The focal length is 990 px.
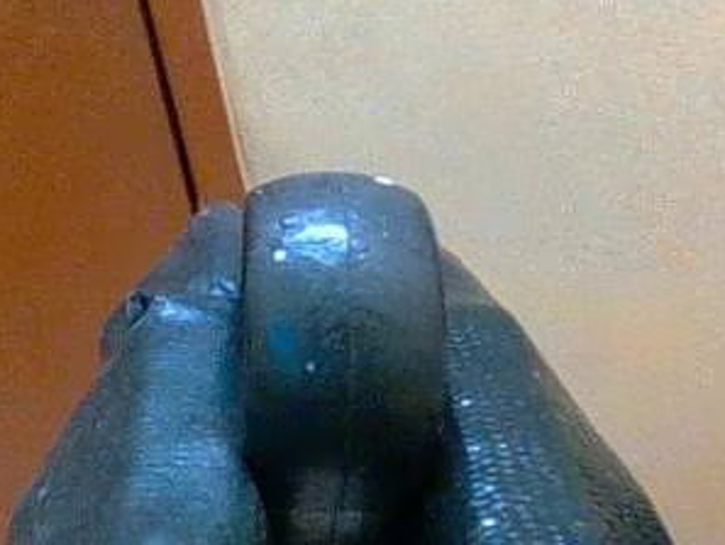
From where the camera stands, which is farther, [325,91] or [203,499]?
[325,91]

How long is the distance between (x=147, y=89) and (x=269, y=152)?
0.084 meters

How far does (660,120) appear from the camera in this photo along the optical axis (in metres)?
0.552

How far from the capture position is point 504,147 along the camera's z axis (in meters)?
0.571

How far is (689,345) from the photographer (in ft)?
2.012

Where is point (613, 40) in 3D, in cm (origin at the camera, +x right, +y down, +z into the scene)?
(13.0, -12.2, 53.4)

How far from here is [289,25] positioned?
0.560m

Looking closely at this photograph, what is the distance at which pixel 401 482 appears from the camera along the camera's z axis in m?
0.068

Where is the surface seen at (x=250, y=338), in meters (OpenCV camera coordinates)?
(-0.008, 0.004, 0.066)

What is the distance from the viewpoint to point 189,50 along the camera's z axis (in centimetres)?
55.9

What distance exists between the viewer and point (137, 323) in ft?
0.228

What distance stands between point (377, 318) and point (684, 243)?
548 millimetres

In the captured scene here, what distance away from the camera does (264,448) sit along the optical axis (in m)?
0.065

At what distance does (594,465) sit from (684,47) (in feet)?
1.656

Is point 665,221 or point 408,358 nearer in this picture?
point 408,358

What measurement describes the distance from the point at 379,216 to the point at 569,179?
517 millimetres

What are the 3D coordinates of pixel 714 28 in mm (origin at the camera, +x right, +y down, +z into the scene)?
(177, -125, 525)

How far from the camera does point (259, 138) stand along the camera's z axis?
598 mm

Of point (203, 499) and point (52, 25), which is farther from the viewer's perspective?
point (52, 25)

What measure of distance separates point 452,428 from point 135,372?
2.2 cm
